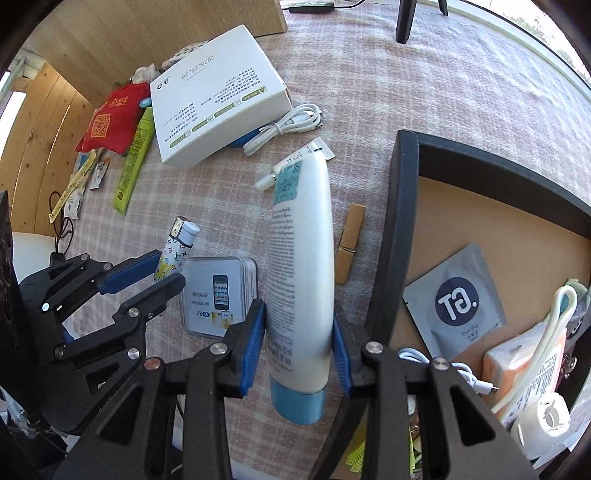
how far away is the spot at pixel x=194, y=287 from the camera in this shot 7.2 inches
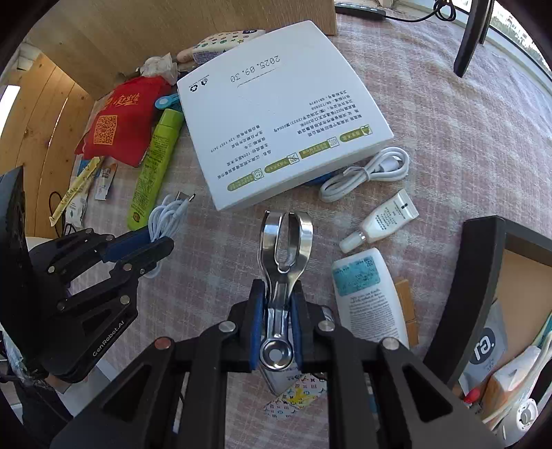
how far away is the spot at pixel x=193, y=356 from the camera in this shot 2.5 inches
